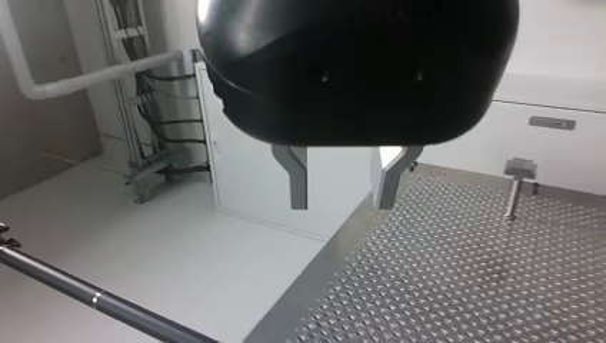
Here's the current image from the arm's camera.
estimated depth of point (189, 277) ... 1.72 m.
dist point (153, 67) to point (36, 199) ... 0.96 m.
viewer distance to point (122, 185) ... 2.42 m.
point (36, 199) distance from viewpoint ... 2.31 m.
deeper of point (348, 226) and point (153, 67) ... Point (153, 67).
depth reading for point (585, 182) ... 1.24 m.
